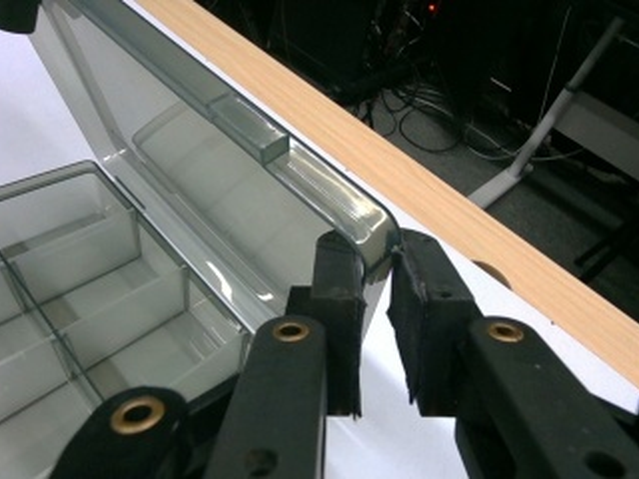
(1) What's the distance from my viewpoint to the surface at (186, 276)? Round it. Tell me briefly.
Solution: It's about 9in away.
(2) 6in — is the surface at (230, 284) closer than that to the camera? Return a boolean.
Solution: false
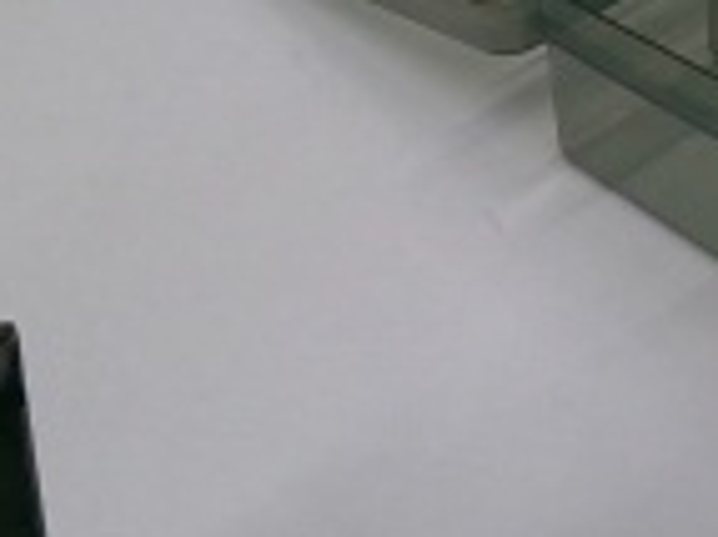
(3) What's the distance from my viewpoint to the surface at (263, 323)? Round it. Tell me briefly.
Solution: It's about 8in away.
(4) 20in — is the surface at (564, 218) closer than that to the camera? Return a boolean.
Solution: true
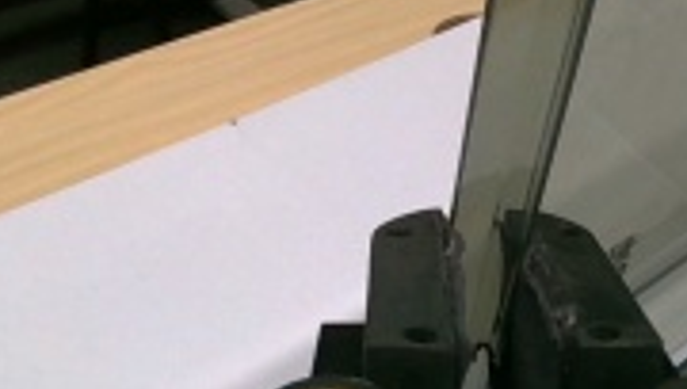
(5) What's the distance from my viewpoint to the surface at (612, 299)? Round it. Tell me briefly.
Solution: It's about 3in away.
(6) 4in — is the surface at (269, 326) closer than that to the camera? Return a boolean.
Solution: false
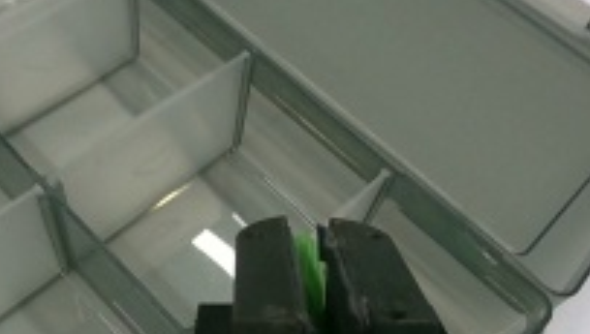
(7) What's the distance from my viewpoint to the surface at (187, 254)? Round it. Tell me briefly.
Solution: It's about 7in away.
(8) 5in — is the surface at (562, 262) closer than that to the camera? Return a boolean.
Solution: false
